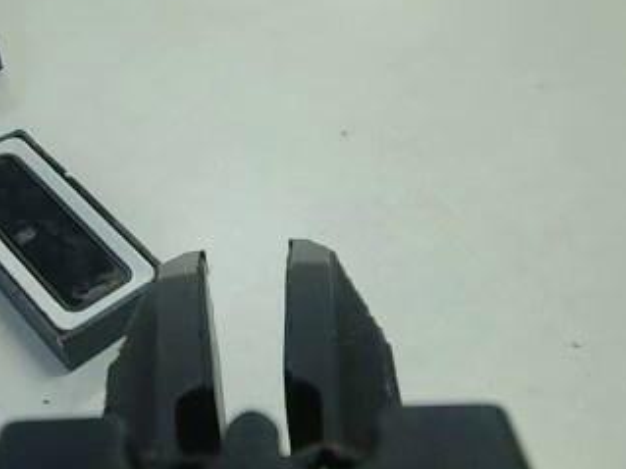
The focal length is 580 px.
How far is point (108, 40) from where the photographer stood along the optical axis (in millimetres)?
351

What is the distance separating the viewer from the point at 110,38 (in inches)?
13.87

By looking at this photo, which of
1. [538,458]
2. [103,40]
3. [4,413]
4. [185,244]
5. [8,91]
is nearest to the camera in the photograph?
[4,413]

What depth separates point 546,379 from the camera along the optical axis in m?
0.24

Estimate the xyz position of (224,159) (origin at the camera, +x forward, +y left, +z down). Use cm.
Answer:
(30.0, 4.5, -3.8)

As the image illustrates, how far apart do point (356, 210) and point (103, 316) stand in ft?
0.45

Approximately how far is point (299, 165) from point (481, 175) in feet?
0.32

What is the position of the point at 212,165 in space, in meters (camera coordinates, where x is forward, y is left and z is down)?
(0.296, 0.051, -0.035)

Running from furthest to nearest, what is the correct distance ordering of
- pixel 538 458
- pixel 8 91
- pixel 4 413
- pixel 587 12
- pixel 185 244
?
pixel 587 12, pixel 8 91, pixel 185 244, pixel 538 458, pixel 4 413

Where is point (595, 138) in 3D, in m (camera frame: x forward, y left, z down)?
(0.359, -0.164, -0.055)

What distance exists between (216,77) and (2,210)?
15.6 cm

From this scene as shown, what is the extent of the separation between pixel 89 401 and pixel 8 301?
57mm

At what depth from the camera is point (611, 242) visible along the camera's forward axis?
0.30m

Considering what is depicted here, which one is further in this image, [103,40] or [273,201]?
[103,40]

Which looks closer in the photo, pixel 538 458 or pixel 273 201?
pixel 538 458

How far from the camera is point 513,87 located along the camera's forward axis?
1.247 ft

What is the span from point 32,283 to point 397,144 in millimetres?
203

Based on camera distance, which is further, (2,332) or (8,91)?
(8,91)

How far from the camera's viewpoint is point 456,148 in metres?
0.33

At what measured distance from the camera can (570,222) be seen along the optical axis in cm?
30.9

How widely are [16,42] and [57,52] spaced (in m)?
0.03

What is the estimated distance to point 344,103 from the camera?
1.134ft

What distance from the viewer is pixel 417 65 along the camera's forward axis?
1.247ft
